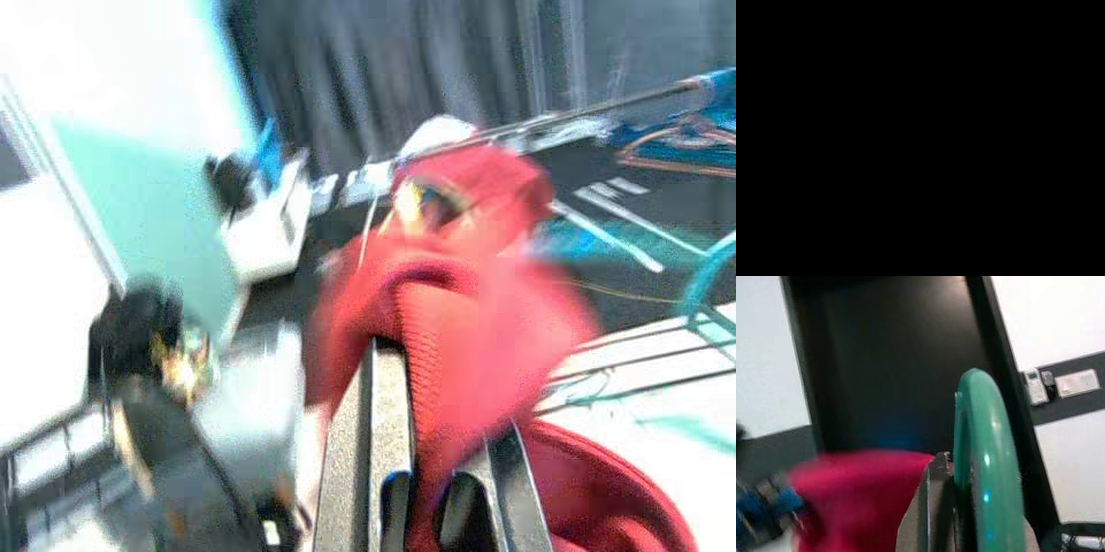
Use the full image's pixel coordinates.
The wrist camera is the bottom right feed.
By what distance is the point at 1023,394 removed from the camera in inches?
46.78

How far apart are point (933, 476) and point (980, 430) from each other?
0.085 ft

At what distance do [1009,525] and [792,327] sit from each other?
1327 mm

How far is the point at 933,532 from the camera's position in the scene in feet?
0.22

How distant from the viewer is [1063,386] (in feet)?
3.93

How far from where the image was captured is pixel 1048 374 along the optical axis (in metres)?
1.19

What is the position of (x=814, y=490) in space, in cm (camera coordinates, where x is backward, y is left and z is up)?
(-23.2, 7.8, -5.6)

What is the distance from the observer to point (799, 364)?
121.3cm

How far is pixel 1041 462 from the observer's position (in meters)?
1.16

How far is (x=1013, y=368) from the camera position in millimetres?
1190

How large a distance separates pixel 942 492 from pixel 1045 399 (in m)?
1.20

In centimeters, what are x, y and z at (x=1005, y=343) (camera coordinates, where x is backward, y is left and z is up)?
(-119.6, -32.4, 27.0)

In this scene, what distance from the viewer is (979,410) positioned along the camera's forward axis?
62mm

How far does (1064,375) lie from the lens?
120.0cm

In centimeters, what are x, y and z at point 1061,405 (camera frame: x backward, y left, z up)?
(-119.1, -54.2, 3.4)

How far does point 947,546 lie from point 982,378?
3.7 centimetres
